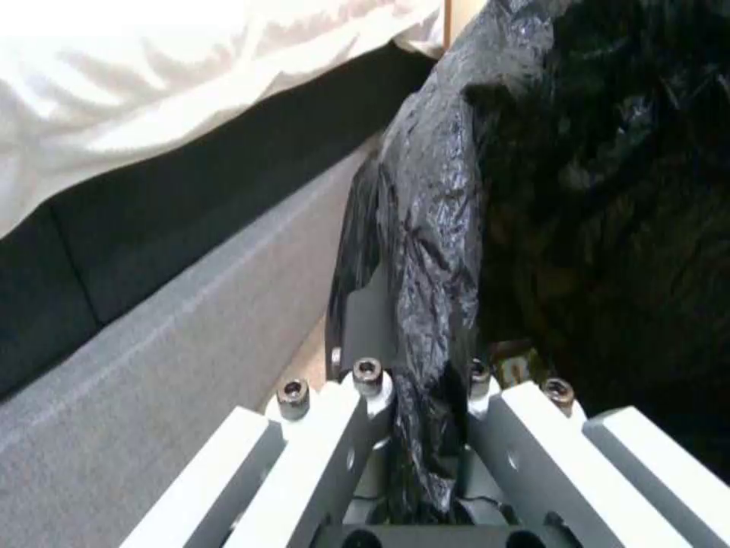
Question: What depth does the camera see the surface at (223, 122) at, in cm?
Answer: 37.7

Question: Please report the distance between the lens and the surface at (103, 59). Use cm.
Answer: 25.6

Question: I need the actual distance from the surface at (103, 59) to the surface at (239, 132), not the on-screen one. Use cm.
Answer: 17.3

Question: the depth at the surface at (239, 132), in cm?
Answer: 42.5

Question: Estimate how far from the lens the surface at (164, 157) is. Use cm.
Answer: 35.2

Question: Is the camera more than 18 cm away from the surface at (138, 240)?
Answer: Yes

